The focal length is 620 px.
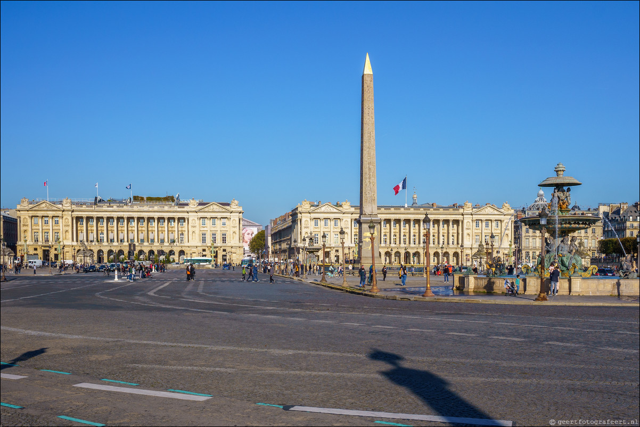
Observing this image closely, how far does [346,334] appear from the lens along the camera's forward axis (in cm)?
1459

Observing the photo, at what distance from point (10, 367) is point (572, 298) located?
2213 centimetres

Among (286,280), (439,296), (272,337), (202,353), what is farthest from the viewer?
(286,280)

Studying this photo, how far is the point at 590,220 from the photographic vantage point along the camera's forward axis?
99.8 feet

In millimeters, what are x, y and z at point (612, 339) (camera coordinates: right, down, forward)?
(6469, 2801, 13695)

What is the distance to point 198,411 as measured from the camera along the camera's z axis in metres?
7.62

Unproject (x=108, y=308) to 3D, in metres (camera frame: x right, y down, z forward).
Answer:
(-7.46, 3.36, 21.84)

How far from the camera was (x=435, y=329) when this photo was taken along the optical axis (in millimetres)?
15516

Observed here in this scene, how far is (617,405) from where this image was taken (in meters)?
8.16

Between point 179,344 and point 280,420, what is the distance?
20.2 ft

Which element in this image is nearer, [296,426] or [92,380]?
[296,426]

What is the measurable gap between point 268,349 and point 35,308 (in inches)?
509

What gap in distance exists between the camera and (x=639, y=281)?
94.1 feet

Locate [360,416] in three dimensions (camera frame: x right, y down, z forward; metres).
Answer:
(0.49, 2.46, 7.51)

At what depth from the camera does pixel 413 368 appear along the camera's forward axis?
33.9 ft

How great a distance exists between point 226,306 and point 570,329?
12.4 metres

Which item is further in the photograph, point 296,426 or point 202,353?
point 202,353

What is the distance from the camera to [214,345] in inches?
505

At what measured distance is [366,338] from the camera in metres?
13.9

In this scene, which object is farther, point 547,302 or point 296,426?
point 547,302

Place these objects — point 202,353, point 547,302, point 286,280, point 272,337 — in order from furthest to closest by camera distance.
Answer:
point 286,280 → point 547,302 → point 272,337 → point 202,353

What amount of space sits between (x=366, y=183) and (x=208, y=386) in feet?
137

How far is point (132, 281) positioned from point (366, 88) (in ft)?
79.8
